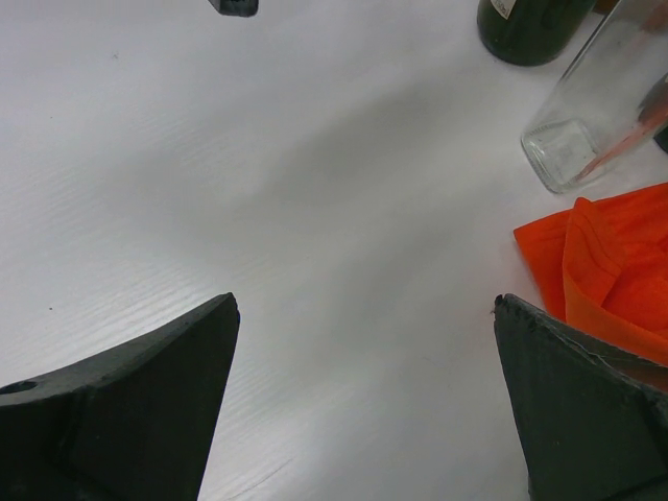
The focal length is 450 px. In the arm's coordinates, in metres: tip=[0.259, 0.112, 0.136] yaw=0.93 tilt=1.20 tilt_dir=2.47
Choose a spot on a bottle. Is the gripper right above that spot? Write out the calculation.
Bottle: pixel (526, 26)
Going straight down, the gripper lands at: (350, 344)
Error right in the image ≈ 0.113 m
Error up in the image ≈ 0.205 m
Image right, in the arm's axes = (cos(yaw), sin(yaw)) = (cos(0.93), sin(0.93)) = (0.598, 0.802)
Image up, in the arm's axes = (-sin(yaw), cos(yaw)) = (-0.802, 0.598)
Move = error right × image right + error up × image up = 0.113 × (0.598, 0.802) + 0.205 × (-0.802, 0.598) = (-0.097, 0.213) m
Goal = tip + move = (0.259, 0.112) + (-0.097, 0.213) = (0.162, 0.325) m
Length of the move = √((-0.097)² + 0.213²) = 0.234 m
Lined up (within 0.02 m)? 0.234 ≥ 0.02, so no
